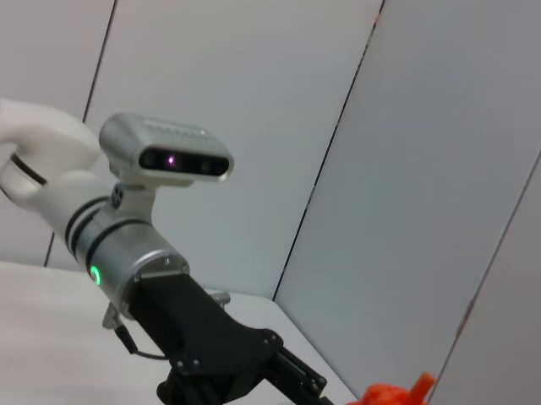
Prompt: What depth does the camera see the point at column 299, row 316 at? Use centimetres. Round it.
Response: It's roughly 89 centimeters from the lens.

Prompt: Depth ordering question: the point at column 136, row 278 in front of the point at column 471, row 169 relative to the camera? Write 1 for yes and 0 for no.
Response: 1

Prompt: Which of the point at column 413, row 154 and the point at column 336, row 56 is at the greater distance from the camera?
Response: I'd go with the point at column 336, row 56.

Prompt: What's the distance from my viewpoint to the point at column 61, row 279? Use centimetres. Round it.
Response: Maybe 76 centimeters.

